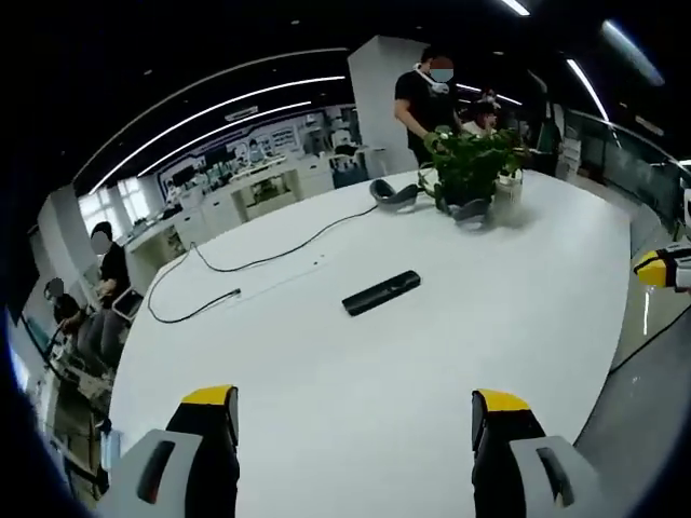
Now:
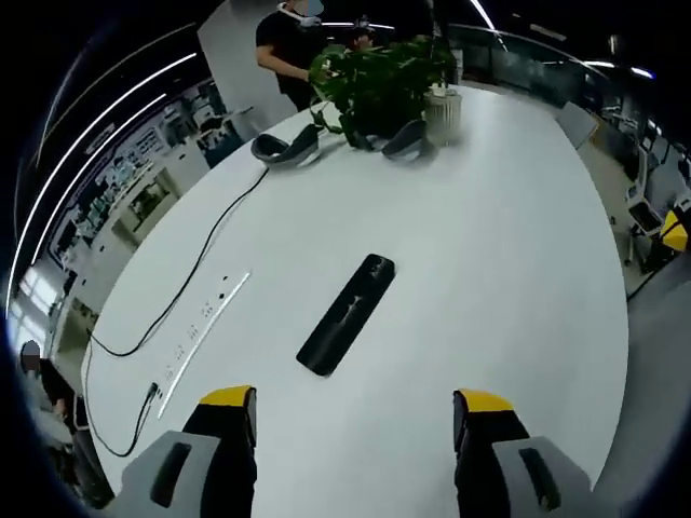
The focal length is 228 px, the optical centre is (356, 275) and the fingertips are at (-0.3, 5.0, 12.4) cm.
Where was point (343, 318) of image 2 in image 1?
[379, 294]
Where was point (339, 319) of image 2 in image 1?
[377, 293]
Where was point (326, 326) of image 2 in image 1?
[367, 293]
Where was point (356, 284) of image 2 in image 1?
[395, 281]
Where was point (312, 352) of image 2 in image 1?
[352, 302]
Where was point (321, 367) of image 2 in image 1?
[353, 310]
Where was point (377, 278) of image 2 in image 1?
[407, 283]
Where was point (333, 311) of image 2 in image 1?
[375, 288]
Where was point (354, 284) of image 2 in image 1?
[394, 280]
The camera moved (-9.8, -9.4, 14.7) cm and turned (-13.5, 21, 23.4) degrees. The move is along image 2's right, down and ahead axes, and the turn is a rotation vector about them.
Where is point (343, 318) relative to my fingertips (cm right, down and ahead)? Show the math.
Same point in image 1: (379, 294)
Lens distortion: small
Without the rotation = (379, 294) rotated by (13.5, -21, -23.4) degrees = (290, 247)
Parallax in y = 247 − 318 = -71 px
Pixels from centre = 247 − 275 = -28 px
Depth = (focal length × move down − pixels from centre × move ahead) / parallax = (228 × (-9.4) − (-28) × 14.7) / (-71) = (-2143.2 − (-411.6)) / (-71) = -1731.6 / (-71) = 24.4 cm
Right of the camera = (x − centre x) × depth / focal length = (343 − 356) × 24.4 / 228 = -1.4 cm
Down from the camera = (y − centre y) × depth / focal length = (318 − 275) × 24.4 / 228 = 4.6 cm
From the fingertips = (right, down, depth) − fingertips = (-1.4, 4.6, 24.4) − (-0.3, 5.0, 12.4) = (-1.1, -0.4, 12.0) cm
Between the fingers? no
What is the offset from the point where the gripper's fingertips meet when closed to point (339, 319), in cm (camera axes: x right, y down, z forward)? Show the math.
Same point in image 1: (377, 293)
Lens distortion: small
Without the rotation = (377, 293) rotated by (13.5, -21, -23.4) degrees = (288, 247)
Parallax in y = 247 − 319 = -72 px
Pixels from centre = 247 − 275 = -28 px
Depth = (focal length × move down − pixels from centre × move ahead) / parallax = (228 × (-9.4) − (-28) × 14.7) / (-72) = (-2143.2 − (-411.6)) / (-72) = -1731.6 / (-72) = 24.0 cm
Right of the camera = (x − centre x) × depth / focal length = (339 − 356) × 24.0 / 228 = -1.8 cm
Down from the camera = (y − centre y) × depth / focal length = (319 − 275) × 24.0 / 228 = 4.6 cm
From the fingertips = (right, down, depth) − fingertips = (-1.8, 4.6, 24.0) − (-0.3, 5.0, 12.4) = (-1.5, -0.4, 11.6) cm
Between the fingers? no
